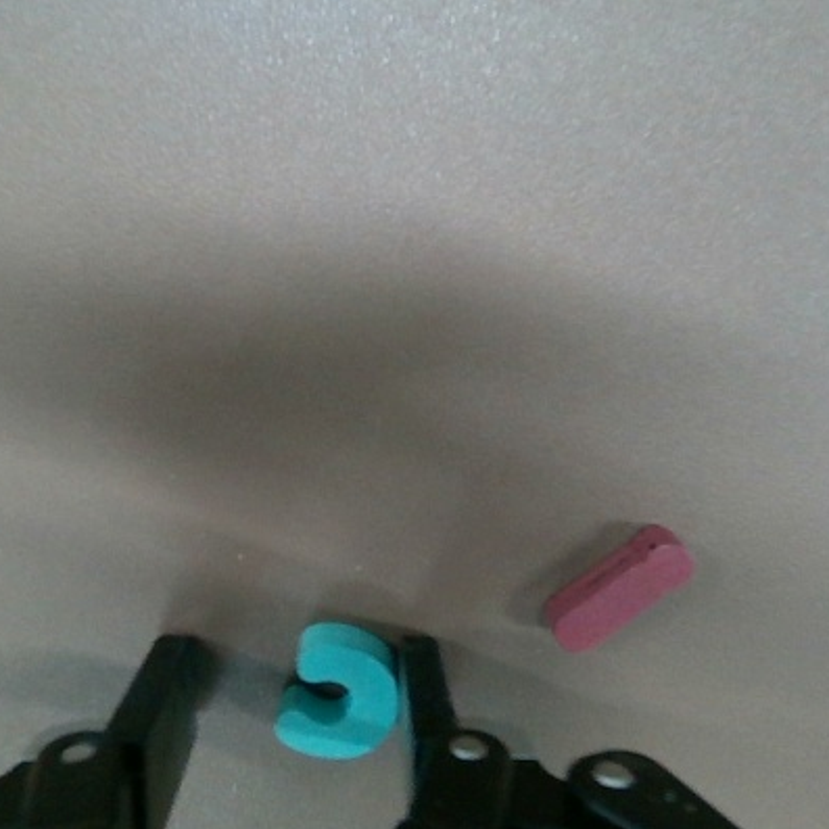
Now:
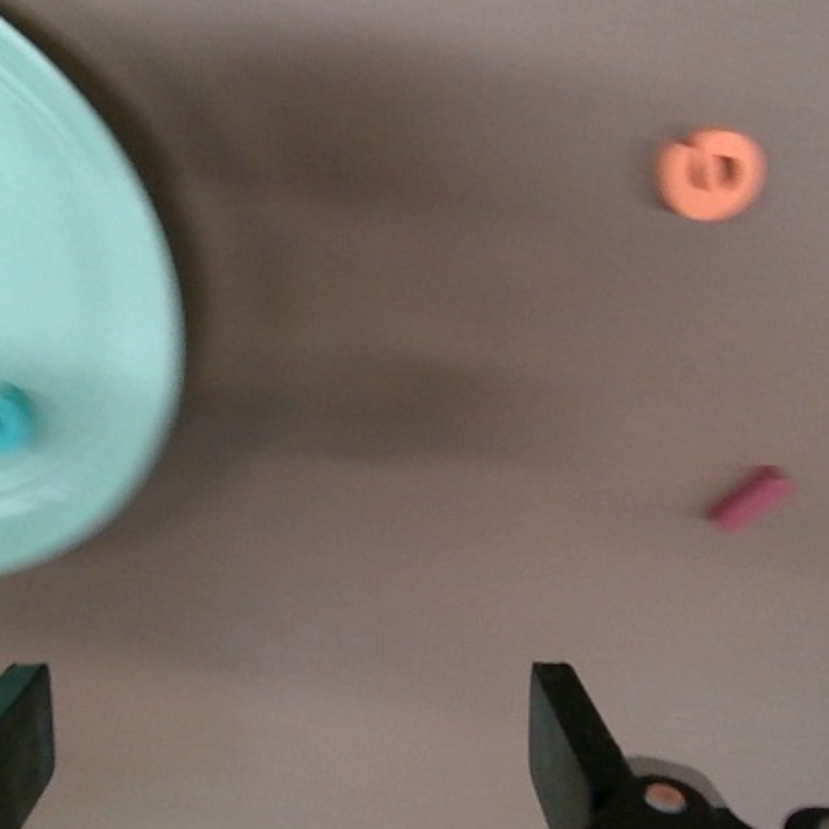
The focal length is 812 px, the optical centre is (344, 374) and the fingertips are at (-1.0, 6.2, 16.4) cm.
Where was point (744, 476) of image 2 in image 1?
[604, 543]
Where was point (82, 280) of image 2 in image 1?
out of view
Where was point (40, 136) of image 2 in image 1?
out of view
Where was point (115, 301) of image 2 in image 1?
out of view
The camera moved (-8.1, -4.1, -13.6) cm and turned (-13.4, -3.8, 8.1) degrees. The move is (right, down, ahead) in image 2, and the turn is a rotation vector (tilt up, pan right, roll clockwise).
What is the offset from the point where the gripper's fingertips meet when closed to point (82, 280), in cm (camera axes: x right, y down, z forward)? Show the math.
Match in image 1: out of view, so can't triangulate
Estimated depth ≈ 24.2 cm
Right of the camera = (x − centre x) × depth / focal length = (82 − 344) × 24.2 / 812 = -7.8 cm
Down from the camera = (y − centre y) × depth / focal length = (280 − 374) × 24.2 / 812 = -2.8 cm
Offset = (right, down, depth) − fingertips = (-7.8, -2.8, 24.2) − (-1.0, 6.2, 16.4) = (-6.8, -9.0, 7.8) cm
If I closed now, would that point be between the fingertips? no
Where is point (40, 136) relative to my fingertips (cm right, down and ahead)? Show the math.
Match in image 1: out of view, so can't triangulate
Estimated depth ≈ 21.9 cm
Right of the camera = (x − centre x) × depth / focal length = (40 − 344) × 21.9 / 812 = -8.2 cm
Down from the camera = (y − centre y) × depth / focal length = (136 − 374) × 21.9 / 812 = -6.4 cm
Offset = (right, down, depth) − fingertips = (-8.2, -6.4, 21.9) − (-1.0, 6.2, 16.4) = (-7.2, -12.6, 5.5) cm
If I closed now, would that point be between the fingertips? no
